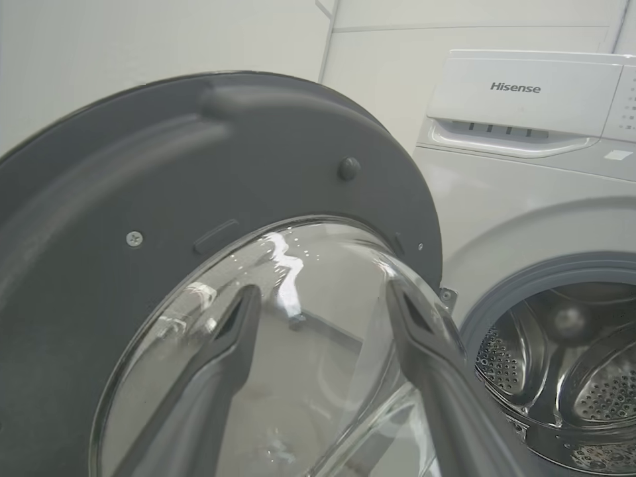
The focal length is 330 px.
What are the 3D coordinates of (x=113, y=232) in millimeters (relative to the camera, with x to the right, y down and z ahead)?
(-62, -2, 99)

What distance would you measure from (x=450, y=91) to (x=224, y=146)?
382mm

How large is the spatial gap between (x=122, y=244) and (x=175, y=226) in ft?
0.055

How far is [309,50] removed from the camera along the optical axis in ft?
3.403

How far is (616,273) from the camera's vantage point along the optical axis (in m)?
0.337

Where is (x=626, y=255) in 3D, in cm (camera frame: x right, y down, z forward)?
(31.5, 1.7, 32.9)

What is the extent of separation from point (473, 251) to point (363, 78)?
0.818m

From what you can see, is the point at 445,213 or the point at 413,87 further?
the point at 413,87

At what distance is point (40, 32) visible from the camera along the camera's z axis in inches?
20.82

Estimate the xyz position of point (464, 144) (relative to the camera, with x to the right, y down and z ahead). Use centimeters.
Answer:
(17.7, -11.5, 39.7)

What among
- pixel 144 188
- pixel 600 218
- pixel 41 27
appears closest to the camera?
pixel 144 188

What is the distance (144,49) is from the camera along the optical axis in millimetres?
670

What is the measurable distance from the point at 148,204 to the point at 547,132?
41.0 cm

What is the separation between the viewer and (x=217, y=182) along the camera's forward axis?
0.115m

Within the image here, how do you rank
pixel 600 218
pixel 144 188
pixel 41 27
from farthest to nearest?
pixel 41 27, pixel 600 218, pixel 144 188

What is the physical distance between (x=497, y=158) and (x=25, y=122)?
0.761m

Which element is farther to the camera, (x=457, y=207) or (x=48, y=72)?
(x=48, y=72)

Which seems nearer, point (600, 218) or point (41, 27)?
point (600, 218)

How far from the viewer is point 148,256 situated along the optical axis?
0.355 feet

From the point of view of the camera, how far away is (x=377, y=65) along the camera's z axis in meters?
1.004

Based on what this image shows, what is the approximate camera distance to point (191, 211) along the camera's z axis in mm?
113

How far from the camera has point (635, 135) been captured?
314mm

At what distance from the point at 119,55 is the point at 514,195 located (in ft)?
2.461
